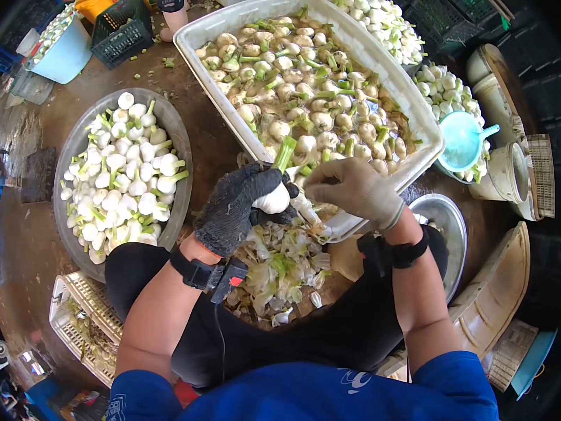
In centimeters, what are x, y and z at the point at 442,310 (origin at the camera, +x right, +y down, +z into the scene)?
(24.1, 14.3, 22.3)

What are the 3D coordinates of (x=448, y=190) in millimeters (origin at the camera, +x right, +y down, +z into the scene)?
(875, -115, 865)

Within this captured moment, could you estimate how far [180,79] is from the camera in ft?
2.405

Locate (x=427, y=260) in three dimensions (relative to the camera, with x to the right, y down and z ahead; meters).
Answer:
(0.205, 0.067, 0.241)

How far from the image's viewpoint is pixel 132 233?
0.521 metres

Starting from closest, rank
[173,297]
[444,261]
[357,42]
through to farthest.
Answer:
1. [173,297]
2. [444,261]
3. [357,42]

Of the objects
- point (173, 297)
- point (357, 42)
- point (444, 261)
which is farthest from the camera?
point (357, 42)

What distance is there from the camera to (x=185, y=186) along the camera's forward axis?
552mm

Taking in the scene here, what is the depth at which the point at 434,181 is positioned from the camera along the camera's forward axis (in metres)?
0.859

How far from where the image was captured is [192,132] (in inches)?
28.60

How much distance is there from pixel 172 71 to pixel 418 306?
1140mm

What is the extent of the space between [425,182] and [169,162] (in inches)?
41.49

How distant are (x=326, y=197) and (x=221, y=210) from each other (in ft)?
0.470

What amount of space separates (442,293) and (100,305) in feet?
3.143

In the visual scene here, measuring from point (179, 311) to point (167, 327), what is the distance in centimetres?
3.2

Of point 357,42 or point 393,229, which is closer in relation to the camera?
point 393,229

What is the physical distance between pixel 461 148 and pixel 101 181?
4.169 ft

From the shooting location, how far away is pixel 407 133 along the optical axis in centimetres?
54.5

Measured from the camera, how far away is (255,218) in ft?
0.970

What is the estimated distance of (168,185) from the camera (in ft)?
1.777

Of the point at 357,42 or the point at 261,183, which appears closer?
the point at 261,183

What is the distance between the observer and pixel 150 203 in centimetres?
51.5

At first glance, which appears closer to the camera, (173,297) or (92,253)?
(173,297)
